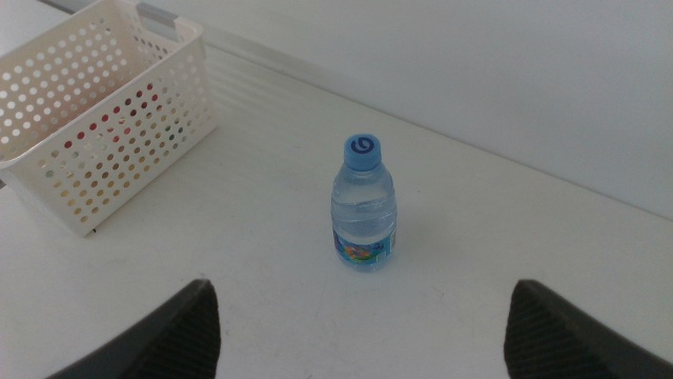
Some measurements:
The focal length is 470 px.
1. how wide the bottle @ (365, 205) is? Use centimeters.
6.0 cm
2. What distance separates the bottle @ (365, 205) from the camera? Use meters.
0.424 m
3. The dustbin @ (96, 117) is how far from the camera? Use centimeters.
48.9 cm
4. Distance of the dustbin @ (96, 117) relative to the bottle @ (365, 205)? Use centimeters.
29.2 cm
